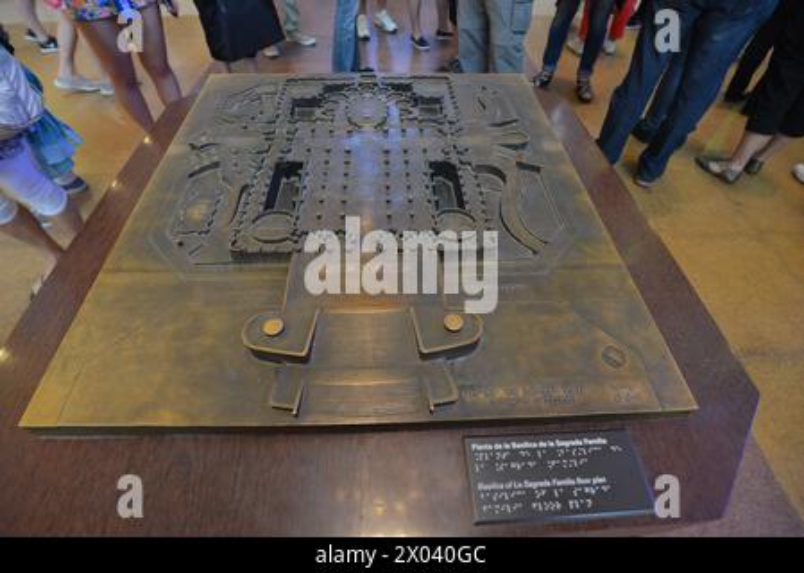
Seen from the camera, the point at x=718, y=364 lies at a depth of 36.1 inches.
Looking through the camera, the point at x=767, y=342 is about 61.8 inches away.
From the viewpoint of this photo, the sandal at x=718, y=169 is 86.7 inches away.
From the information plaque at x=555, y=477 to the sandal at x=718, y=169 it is 75.5 inches.
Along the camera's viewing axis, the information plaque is 31.2 inches out.
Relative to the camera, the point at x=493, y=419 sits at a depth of 31.9 inches.
